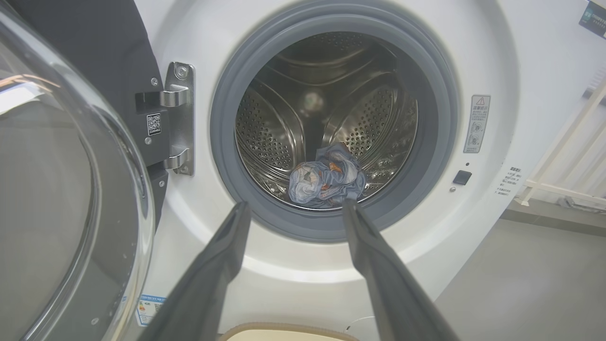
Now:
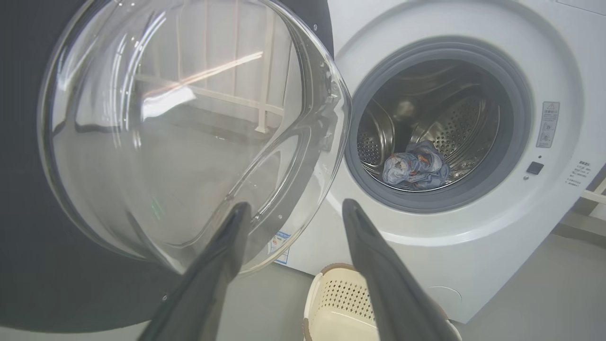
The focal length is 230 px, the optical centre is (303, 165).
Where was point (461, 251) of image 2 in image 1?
hidden
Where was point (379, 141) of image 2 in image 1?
[288, 142]
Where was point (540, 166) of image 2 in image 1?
[468, 174]
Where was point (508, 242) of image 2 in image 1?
[435, 262]
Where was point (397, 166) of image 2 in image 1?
[307, 177]
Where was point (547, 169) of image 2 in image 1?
[475, 179]
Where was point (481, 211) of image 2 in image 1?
[405, 231]
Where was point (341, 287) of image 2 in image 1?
out of view
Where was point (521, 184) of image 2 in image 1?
[448, 198]
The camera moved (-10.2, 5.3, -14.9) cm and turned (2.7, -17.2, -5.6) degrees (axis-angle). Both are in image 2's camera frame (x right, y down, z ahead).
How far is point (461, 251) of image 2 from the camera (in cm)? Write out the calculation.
Same point in image 1: hidden, so can't triangulate
Depth by eye ≈ 48.1 cm
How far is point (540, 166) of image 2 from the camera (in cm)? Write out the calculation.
Same point in image 1: (468, 174)
Lens distortion: too large to triangulate
Depth by eye ≈ 39.3 cm
